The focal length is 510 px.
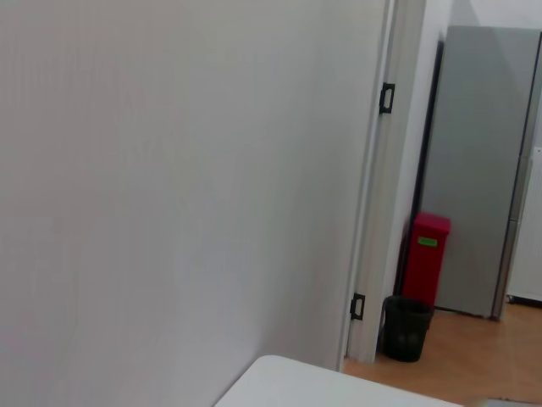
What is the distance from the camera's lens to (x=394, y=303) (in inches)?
99.72

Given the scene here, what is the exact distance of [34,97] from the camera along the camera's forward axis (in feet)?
1.019

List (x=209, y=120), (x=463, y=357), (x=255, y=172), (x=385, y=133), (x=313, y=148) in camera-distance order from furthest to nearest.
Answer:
(x=463, y=357) > (x=385, y=133) > (x=313, y=148) > (x=255, y=172) > (x=209, y=120)

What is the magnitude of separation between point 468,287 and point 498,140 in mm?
883

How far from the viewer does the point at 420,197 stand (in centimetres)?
303.0

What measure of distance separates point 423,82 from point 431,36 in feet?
0.667

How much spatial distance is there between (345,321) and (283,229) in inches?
29.06

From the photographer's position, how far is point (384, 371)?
2.391 metres

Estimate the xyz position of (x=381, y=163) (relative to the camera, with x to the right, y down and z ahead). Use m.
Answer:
(0.492, -0.185, 2.202)

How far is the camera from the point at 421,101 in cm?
245.5

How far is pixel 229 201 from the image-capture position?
61.2 centimetres

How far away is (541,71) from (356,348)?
5.948ft

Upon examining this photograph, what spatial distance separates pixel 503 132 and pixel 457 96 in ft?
1.079

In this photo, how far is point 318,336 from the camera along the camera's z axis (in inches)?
46.98

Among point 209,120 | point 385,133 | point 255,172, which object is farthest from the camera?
point 385,133

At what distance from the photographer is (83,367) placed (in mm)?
408

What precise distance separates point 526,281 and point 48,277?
353.7 centimetres

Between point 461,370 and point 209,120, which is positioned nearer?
point 209,120

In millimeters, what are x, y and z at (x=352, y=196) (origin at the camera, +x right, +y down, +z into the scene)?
(216, -26, 1287)

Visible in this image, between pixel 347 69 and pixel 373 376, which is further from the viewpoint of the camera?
pixel 373 376

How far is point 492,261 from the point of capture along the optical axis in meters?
3.061

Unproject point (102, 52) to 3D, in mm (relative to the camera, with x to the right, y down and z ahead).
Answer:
(-113, -106, 357)

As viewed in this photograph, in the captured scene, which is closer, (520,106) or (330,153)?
(330,153)
